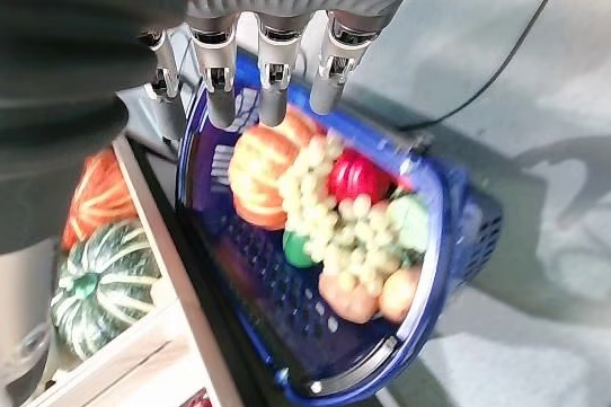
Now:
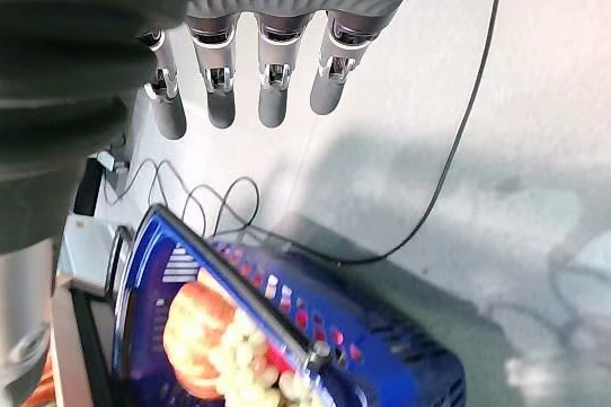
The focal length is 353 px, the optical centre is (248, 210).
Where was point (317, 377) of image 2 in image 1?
[419, 159]
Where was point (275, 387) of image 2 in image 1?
[335, 210]
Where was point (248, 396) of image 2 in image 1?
[310, 214]
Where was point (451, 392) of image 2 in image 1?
[492, 224]
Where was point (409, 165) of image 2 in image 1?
[487, 23]
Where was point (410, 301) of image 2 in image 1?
[459, 161]
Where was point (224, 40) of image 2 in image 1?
on the gripper
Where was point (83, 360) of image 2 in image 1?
[152, 191]
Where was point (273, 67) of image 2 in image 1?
on the gripper
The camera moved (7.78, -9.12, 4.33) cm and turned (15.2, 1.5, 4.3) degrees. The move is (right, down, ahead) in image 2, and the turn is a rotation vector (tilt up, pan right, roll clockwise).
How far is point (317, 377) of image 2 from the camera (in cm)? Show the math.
Same point in image 1: (419, 159)
Lens distortion: small
With the camera's turn undone = (419, 159) rotated by (-15.2, -1.5, -4.3) degrees = (406, 241)
Parallax in y = 241 - 377 = -136 px
Pixels from centre = 241 - 210 = 31 px
Depth = (focal length * move down - pixels from centre * move ahead) / parallax = (353 * (-9.12) - 31 * 4.33) / (-136) = (-3219.36 - 134.23) / (-136) = -3353.59 / (-136) = 24.7 cm
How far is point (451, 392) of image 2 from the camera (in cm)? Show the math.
Same point in image 1: (492, 224)
Lens distortion: small
With the camera's turn undone = (492, 224) rotated by (-15.2, -1.5, -4.3) degrees = (492, 301)
Parallax in y = 301 - 392 = -91 px
Pixels from centre = 301 - 210 = 91 px
Depth = (focal length * move down - pixels from centre * move ahead) / parallax = (353 * (-9.12) - 91 * 4.33) / (-91) = (-3219.36 - 394.03) / (-91) = -3613.39 / (-91) = 39.7 cm
